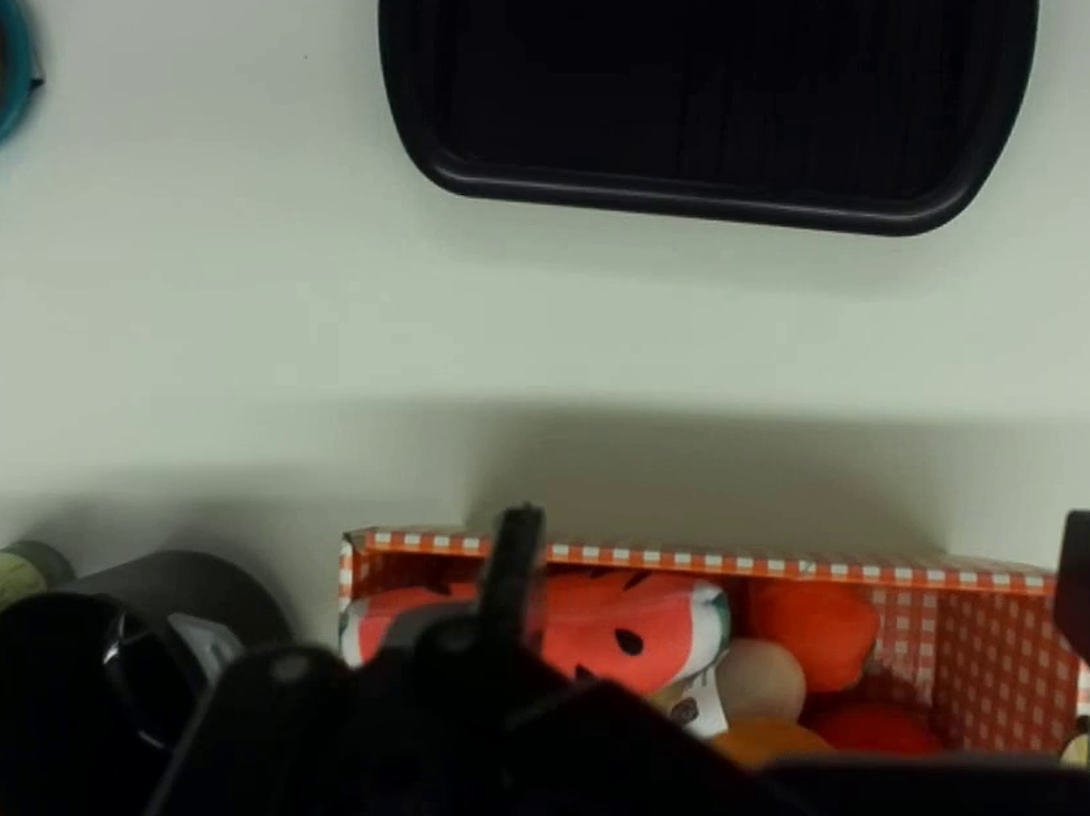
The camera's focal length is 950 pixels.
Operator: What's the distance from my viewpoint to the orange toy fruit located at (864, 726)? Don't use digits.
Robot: thirty-eight centimetres
